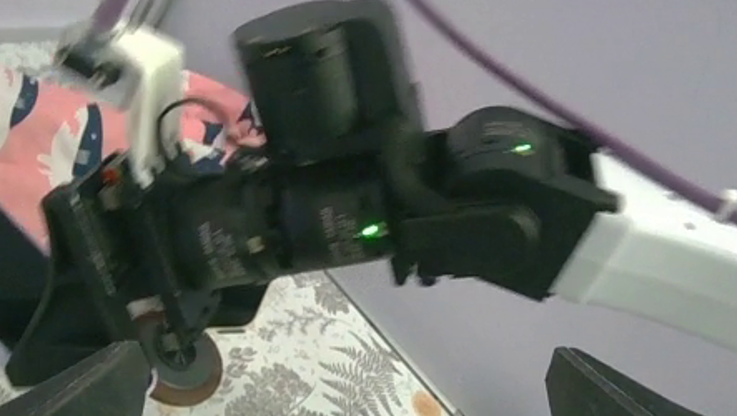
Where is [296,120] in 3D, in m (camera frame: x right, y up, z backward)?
(-0.029, 0.035, -0.295)

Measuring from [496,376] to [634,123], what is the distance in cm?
33.3

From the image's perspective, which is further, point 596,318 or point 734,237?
point 596,318

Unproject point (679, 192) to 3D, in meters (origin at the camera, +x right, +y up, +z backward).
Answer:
(0.143, 0.007, -0.331)

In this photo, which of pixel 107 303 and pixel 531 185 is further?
pixel 107 303

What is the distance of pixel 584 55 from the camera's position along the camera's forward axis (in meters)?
0.73

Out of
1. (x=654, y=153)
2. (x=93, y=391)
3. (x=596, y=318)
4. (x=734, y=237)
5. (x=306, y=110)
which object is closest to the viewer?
(x=93, y=391)

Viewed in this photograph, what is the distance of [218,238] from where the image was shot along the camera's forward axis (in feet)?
1.06

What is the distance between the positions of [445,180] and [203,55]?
2.315 ft

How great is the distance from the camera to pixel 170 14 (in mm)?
947

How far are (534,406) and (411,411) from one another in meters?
0.17

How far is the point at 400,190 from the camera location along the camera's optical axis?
30.0cm

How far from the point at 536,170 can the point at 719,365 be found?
1.822 feet

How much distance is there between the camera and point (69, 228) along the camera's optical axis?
302 millimetres

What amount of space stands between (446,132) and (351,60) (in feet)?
0.22

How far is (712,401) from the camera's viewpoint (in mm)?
742

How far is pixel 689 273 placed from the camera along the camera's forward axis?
1.007 ft

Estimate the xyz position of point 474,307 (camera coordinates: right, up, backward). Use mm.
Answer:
(125, -117, -839)

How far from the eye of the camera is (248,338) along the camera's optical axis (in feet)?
2.25

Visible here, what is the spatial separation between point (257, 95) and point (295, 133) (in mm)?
22

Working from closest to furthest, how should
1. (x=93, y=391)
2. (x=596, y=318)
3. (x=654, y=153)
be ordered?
1. (x=93, y=391)
2. (x=654, y=153)
3. (x=596, y=318)

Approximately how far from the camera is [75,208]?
0.981ft

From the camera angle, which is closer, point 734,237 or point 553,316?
point 734,237
